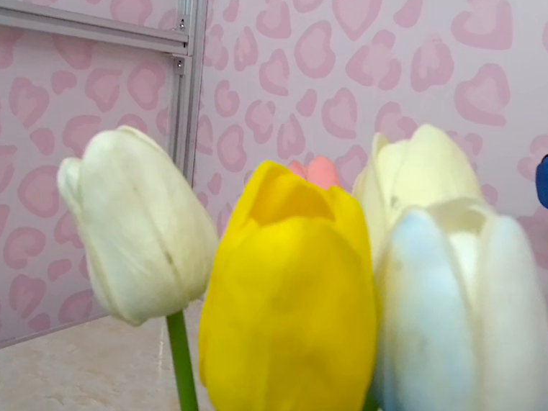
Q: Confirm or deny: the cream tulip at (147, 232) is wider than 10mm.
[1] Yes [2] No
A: 1
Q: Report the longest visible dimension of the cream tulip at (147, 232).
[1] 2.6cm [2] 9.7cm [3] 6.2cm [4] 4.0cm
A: 4
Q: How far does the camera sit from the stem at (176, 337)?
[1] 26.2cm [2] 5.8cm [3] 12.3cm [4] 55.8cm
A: 3
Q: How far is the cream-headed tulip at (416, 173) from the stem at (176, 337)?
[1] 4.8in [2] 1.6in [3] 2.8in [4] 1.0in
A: 3
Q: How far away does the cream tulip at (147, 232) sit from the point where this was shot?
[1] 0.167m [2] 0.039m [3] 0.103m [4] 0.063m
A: 3
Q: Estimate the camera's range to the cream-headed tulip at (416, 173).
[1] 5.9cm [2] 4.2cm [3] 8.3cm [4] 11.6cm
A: 4
